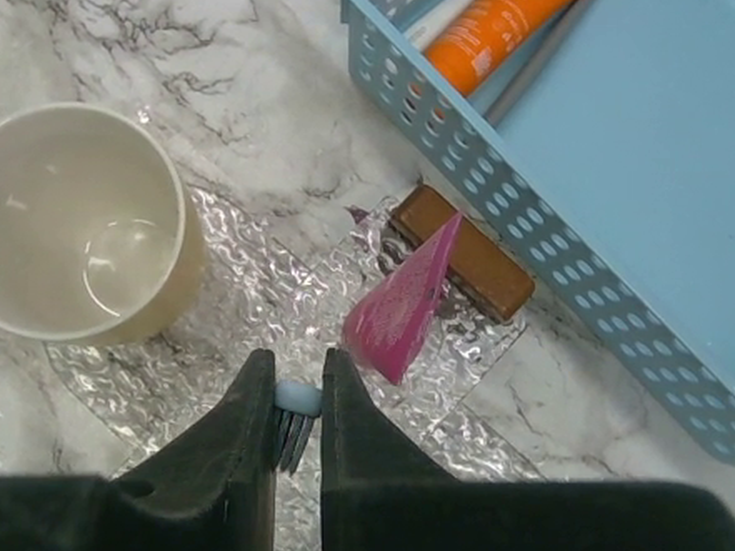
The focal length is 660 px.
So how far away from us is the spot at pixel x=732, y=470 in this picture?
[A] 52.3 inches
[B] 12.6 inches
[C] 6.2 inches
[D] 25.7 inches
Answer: [B] 12.6 inches
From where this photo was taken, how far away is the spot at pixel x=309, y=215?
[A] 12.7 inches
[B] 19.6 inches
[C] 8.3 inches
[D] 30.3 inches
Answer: [A] 12.7 inches
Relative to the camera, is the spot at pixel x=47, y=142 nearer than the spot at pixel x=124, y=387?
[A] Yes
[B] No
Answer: [A] Yes
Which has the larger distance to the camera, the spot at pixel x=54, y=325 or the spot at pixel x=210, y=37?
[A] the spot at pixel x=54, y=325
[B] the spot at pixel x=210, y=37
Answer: [B] the spot at pixel x=210, y=37
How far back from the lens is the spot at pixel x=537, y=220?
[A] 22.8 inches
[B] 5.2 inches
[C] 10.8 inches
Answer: [C] 10.8 inches
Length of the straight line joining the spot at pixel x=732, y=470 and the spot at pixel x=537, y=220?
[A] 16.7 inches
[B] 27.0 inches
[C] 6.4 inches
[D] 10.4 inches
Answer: [C] 6.4 inches
